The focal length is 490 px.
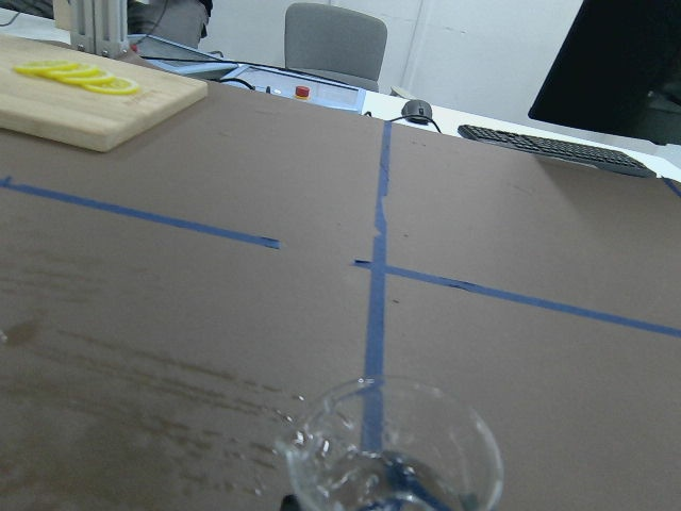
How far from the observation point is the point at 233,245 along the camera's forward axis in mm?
334

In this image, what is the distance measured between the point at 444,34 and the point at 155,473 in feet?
8.29

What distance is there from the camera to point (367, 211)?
1.395ft

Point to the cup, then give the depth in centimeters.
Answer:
(393, 454), 20.9 centimeters

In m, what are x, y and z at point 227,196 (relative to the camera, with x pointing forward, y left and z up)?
(0.395, 0.092, 0.046)

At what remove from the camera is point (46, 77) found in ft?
1.63

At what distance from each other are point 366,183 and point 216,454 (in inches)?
12.93

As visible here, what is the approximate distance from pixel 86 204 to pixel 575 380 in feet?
1.10

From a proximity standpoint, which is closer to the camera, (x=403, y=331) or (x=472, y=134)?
(x=403, y=331)

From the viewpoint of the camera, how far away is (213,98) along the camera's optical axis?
621 mm

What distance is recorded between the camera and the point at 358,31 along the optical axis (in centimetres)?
202.7

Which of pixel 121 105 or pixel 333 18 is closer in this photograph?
pixel 121 105

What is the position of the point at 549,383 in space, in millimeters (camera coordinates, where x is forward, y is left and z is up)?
(276, -117, -73)

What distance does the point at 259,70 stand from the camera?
1.14 m

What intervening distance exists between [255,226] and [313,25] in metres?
1.85

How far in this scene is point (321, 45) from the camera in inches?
79.77

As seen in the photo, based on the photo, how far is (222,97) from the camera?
62.9 centimetres
